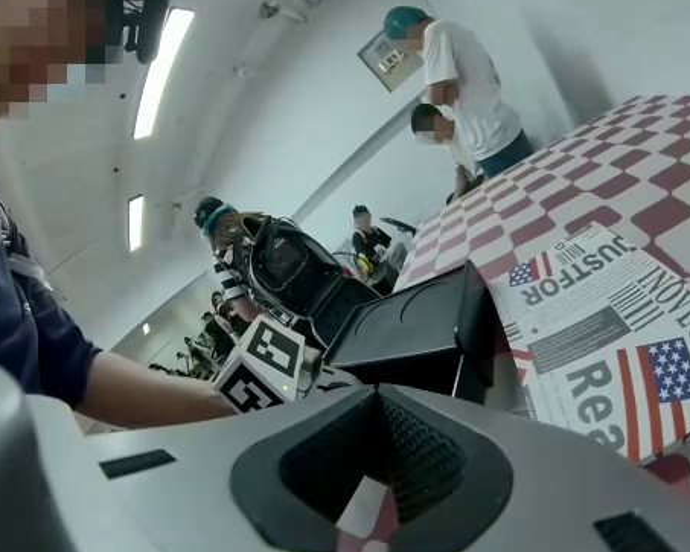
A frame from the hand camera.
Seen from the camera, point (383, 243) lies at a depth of 237 centimetres.
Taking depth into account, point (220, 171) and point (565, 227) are 412 centimetres apart.
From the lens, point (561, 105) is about 81 centimetres away.
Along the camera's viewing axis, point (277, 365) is 21 centimetres out.
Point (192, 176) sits 326 centimetres from the camera.
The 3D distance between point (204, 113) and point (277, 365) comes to 350 centimetres.
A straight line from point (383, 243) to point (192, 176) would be 325 centimetres long.
